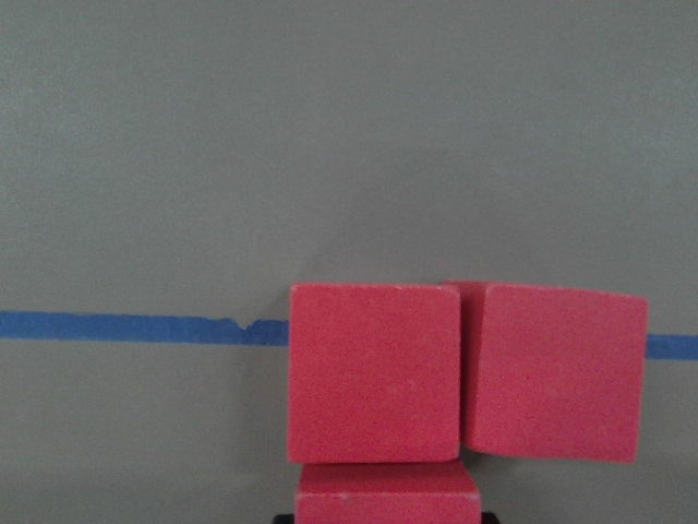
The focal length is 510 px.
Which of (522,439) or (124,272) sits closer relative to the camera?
(522,439)

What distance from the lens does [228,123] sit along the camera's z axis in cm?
19.6

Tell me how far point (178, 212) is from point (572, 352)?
14.5cm

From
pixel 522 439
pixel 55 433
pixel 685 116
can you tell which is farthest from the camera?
pixel 685 116

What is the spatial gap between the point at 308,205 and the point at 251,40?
0.069 meters

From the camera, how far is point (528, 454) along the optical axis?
0.148 metres

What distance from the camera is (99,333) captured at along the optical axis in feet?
0.617

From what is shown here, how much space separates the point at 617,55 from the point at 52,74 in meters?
0.226

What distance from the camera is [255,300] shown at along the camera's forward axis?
19.4 centimetres

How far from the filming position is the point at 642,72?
21.2 centimetres

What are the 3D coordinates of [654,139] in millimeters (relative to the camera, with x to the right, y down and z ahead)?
(128, -52, 211)

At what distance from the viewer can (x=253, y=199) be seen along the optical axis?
196mm

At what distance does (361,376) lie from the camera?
0.148m

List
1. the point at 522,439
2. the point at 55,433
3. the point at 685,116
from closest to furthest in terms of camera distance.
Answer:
the point at 522,439 < the point at 55,433 < the point at 685,116

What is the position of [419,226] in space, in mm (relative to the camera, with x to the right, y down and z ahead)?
(28, -15, 201)

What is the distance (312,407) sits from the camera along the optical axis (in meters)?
0.147

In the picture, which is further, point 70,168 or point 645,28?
point 645,28

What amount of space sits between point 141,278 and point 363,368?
9.6 centimetres

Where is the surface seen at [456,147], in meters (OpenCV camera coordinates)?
(0.043, -0.047, 0.204)

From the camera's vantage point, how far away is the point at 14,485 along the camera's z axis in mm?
183

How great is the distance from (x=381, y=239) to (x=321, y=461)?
8.7 cm

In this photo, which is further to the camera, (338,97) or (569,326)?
(338,97)

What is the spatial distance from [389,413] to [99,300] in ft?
0.381
